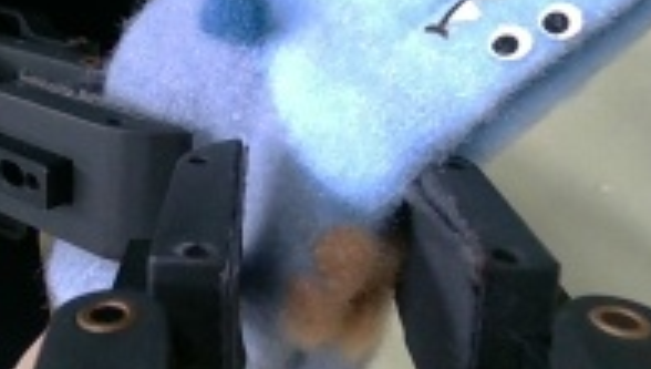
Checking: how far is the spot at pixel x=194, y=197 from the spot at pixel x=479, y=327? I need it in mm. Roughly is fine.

33 millimetres

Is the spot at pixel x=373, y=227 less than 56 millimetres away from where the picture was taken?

No

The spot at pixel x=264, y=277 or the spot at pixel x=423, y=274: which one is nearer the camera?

The spot at pixel x=423, y=274

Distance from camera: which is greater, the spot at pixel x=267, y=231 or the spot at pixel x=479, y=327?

The spot at pixel x=267, y=231

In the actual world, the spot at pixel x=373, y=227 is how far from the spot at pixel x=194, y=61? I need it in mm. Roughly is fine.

43 millimetres

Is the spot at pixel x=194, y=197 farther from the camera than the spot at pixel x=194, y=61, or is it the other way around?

The spot at pixel x=194, y=61

